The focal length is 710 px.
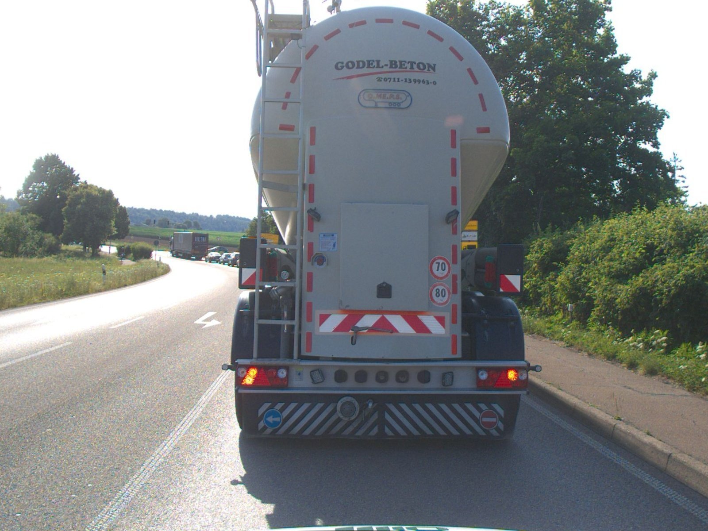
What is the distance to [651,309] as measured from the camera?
38.9 ft

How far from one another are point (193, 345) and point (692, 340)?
8.21 m

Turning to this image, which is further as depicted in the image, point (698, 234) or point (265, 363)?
point (698, 234)

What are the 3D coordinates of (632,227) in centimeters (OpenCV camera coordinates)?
(546, -71, 1403)

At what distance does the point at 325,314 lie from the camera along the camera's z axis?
233 inches

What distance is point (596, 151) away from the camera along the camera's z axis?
24.1m

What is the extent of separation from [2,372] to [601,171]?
65.6 feet

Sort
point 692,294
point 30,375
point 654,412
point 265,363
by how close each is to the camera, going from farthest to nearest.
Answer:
point 692,294
point 30,375
point 654,412
point 265,363

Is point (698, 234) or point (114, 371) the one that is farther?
point (698, 234)

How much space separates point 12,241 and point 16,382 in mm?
69367

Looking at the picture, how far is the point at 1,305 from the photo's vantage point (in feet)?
66.9

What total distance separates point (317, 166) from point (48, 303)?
1975cm

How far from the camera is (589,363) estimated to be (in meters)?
10.7

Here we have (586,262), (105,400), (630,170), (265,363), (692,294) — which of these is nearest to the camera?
(265,363)

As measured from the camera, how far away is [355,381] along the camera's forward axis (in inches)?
231

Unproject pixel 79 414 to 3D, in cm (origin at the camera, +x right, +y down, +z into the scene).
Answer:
(-272, 140, 709)

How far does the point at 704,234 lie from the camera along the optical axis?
11.1m

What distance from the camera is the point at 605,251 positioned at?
14388 millimetres

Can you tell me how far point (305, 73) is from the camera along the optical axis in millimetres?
6243

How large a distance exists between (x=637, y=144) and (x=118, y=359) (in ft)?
77.5

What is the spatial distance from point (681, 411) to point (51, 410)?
628cm

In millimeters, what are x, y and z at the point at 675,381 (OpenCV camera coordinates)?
(4033, 1384, 8958)

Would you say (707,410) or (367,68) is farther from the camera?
(707,410)
